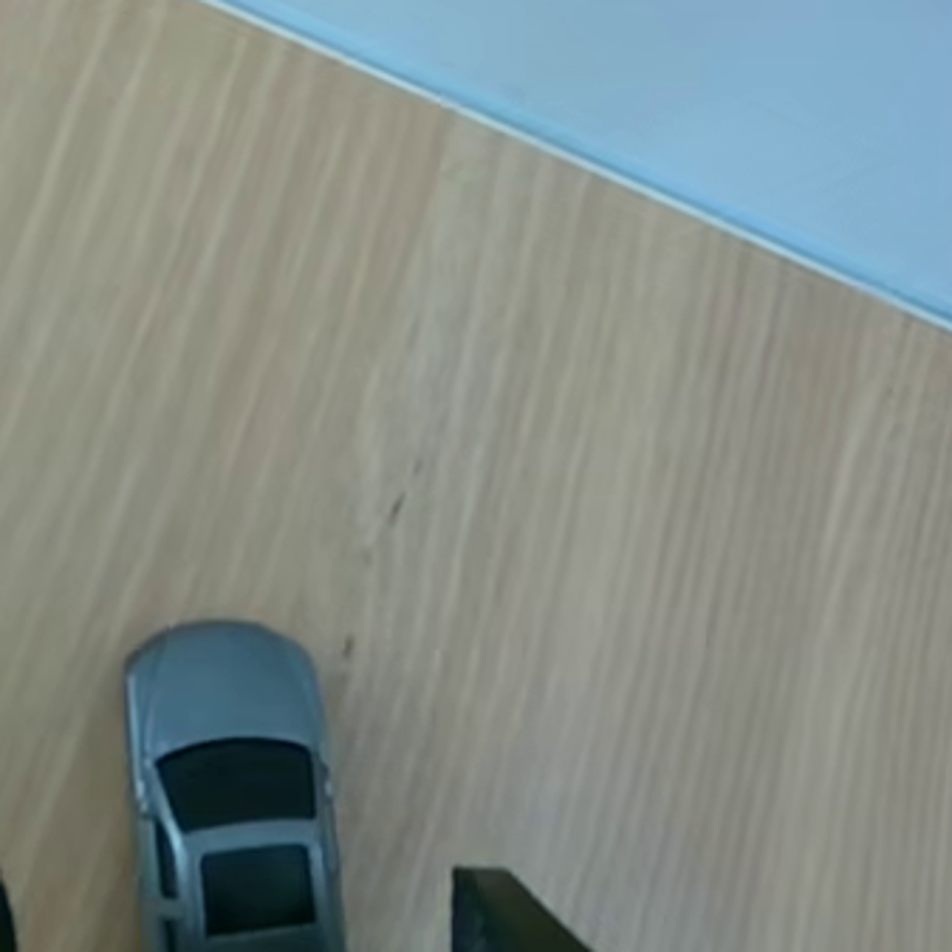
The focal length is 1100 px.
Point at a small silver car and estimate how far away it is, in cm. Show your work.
Position in the image: (241, 899)
Edges: (143, 891), (338, 879)
Size in pixels = √((338 − 143)² + (891 − 879)²) = 195 px
Physical size ≈ 2.4 cm
Depth = focal length × physical size / size in pixels = 1100 × 2.4 / 195 = 13.5 cm
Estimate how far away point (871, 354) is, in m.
0.192
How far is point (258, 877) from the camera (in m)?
0.132
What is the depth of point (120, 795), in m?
0.151
